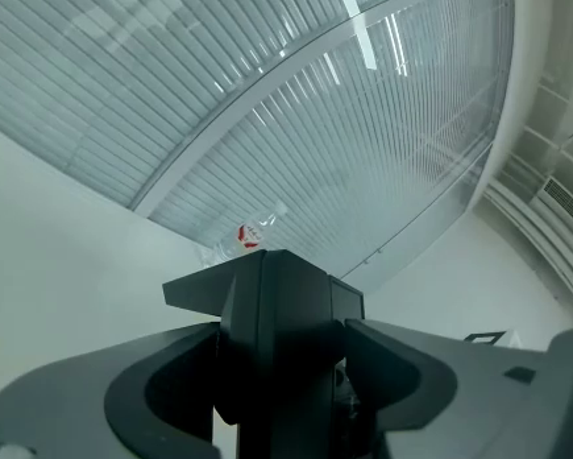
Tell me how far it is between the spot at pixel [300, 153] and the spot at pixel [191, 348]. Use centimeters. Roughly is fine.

Roughly 47cm.

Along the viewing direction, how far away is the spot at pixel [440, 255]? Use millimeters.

That's 1855mm.

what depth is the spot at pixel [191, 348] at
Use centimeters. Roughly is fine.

Estimated at 8cm.

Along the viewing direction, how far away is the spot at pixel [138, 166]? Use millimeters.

About 322mm.

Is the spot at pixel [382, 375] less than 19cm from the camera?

yes

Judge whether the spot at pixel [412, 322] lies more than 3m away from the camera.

no

